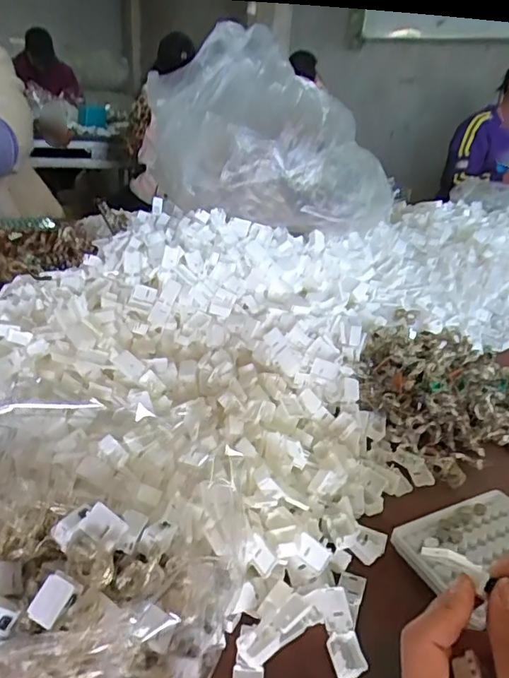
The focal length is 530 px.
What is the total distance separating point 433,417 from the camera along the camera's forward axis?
0.579 metres

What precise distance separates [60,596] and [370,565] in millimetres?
243

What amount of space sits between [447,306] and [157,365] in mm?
470

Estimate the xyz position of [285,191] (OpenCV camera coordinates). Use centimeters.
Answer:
(3.9, -18.4, 66.6)

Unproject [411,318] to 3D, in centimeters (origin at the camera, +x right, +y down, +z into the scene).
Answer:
(20.5, -2.6, 69.5)

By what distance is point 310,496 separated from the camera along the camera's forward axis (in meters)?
0.445

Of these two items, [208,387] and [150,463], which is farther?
[208,387]

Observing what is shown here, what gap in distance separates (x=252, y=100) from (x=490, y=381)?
1.534ft

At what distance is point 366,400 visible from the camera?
576 millimetres

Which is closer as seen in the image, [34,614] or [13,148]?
[34,614]

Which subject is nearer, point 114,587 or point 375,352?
point 114,587

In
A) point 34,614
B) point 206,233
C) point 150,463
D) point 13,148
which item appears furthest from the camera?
point 13,148

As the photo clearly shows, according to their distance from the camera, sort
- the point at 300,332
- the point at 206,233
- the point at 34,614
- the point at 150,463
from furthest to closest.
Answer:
1. the point at 206,233
2. the point at 300,332
3. the point at 150,463
4. the point at 34,614

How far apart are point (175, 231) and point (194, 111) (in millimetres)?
145

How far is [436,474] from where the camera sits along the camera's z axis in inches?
20.85

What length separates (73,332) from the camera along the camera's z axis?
1.747ft

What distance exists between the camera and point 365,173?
720 mm

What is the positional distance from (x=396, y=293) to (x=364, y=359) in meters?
0.172

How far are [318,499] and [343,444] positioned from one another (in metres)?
0.090

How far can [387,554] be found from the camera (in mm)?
438

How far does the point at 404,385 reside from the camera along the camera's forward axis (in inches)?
23.23

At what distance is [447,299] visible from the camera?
806mm

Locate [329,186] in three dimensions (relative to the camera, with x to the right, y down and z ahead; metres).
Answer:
(0.096, -0.195, 0.686)
